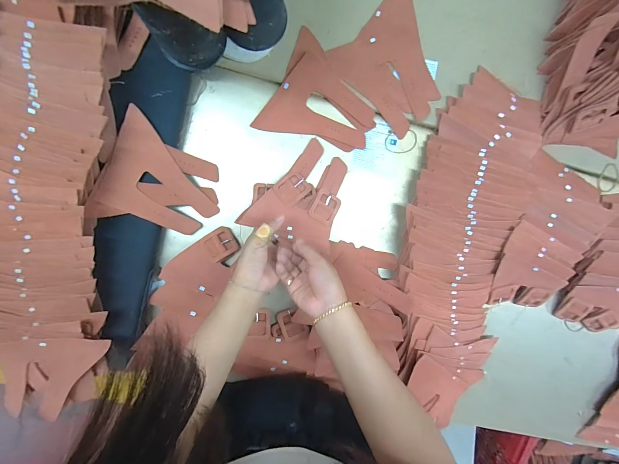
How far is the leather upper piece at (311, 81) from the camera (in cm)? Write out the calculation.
Edges: (309, 29), (256, 129)
True span ≈ 18.7 cm
Apparent span = √((309 − 256)² + (129 − 29)²) = 113 px
Focal length ≈ 290 px
Depth = focal length × true span / apparent span = 290 × 18.7 / 113 = 48.0 cm
